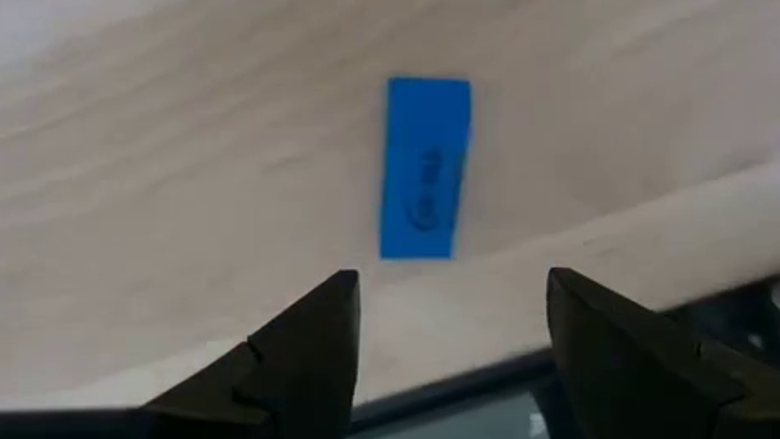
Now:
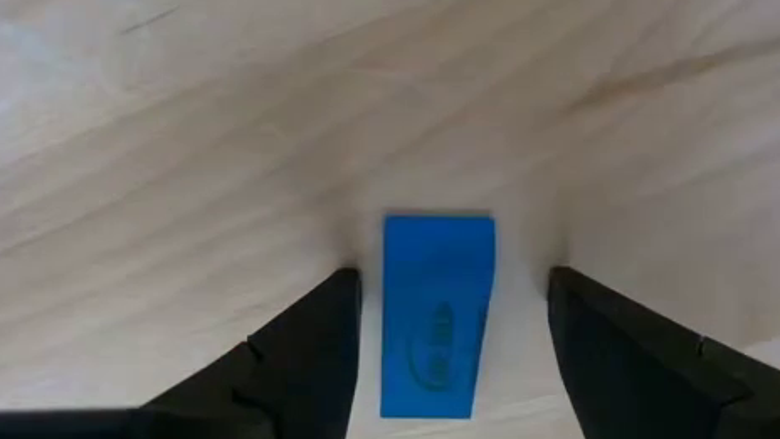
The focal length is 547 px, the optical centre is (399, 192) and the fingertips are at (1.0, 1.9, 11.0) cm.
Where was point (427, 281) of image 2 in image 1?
[420, 133]
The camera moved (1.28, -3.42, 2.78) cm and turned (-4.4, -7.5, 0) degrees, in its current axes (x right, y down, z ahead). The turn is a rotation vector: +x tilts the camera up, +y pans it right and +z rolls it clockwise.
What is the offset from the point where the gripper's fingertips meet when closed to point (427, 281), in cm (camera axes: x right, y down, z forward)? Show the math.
In image 1: (420, 133)
Lens distortion: small
With the camera's turn undone = (420, 133) rotated by (4.4, 7.5, 0) degrees = (493, 89)
Disparity in y = 89 − 281 = -192 px
Pixels from centre = 89 − 192 = -103 px
Depth = (focal length × move down − pixels from centre × move ahead) ÷ disparity = (547 × (-3.42) − (-103) × 2.78) ÷ (-192) = (-1870.74 − (-286.34)) ÷ (-192) = -1584.4 ÷ (-192) = 8.3 cm
Right of the camera = (x − centre x) × depth ÷ focal length = (427 − 399) × 8.3 ÷ 547 = 0.4 cm
Down from the camera = (y − centre y) × depth ÷ focal length = (281 − 192) × 8.3 ÷ 547 = 1.4 cm
From the fingertips = (right, down, depth) − fingertips = (0.4, 1.4, 8.3) − (1.0, 1.9, 11.0) = (-0.6, -0.5, -2.7) cm
Between the fingers? maybe
